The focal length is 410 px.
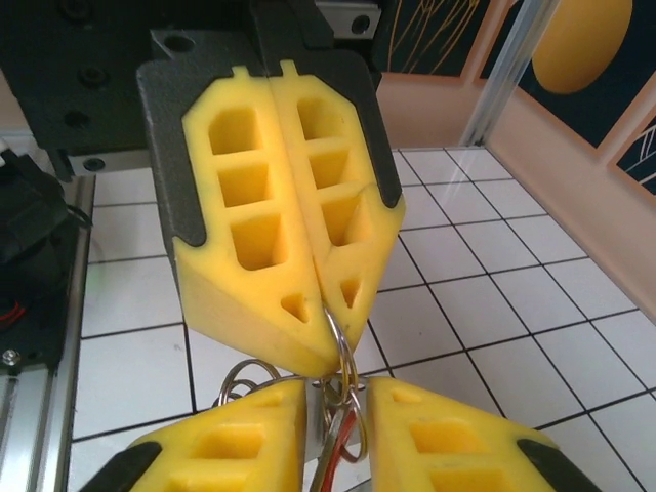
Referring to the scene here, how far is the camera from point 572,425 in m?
0.425

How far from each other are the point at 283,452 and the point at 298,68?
0.077 meters

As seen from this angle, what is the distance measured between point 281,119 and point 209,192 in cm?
2.3

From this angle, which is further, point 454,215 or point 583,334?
point 454,215

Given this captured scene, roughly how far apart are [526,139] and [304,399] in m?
0.831

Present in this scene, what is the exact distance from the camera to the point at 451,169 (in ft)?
2.425

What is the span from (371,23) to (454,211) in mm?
562

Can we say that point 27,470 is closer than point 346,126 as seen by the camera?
No

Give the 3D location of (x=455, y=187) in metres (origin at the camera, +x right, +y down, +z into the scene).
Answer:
(0.222, -0.110, 0.702)

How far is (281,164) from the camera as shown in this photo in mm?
84

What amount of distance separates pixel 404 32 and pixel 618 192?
428mm

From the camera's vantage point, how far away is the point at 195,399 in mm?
377

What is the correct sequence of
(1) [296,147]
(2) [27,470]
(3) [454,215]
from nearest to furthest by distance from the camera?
(1) [296,147] → (2) [27,470] → (3) [454,215]

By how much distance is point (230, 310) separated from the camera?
0.265ft

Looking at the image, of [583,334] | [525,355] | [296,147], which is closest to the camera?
[296,147]

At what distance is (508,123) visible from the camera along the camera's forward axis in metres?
0.812

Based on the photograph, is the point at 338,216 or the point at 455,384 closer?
the point at 338,216

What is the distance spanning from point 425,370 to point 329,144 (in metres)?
0.399

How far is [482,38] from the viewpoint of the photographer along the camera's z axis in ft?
2.384

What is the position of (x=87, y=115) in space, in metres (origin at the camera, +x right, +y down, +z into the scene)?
(-0.062, -0.035, 0.103)

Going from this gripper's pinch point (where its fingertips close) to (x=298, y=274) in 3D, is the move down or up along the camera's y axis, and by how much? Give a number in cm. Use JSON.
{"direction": "up", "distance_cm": 3.0}

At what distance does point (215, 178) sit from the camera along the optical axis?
0.078 meters

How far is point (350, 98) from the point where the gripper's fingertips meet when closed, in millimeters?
70

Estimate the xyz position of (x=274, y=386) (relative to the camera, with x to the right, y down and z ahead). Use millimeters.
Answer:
(-11, 29, 84)

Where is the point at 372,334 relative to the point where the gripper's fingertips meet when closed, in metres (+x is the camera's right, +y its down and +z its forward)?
(0.049, 0.062, 0.368)

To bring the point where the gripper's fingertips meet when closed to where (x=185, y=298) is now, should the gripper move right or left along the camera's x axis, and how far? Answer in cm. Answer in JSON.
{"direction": "left", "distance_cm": 3.3}

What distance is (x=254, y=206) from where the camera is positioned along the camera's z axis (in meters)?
0.080
